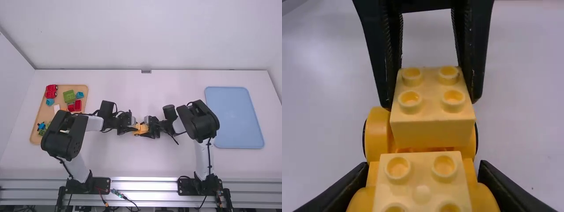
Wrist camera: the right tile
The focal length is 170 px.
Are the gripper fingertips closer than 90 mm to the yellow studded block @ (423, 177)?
Yep.
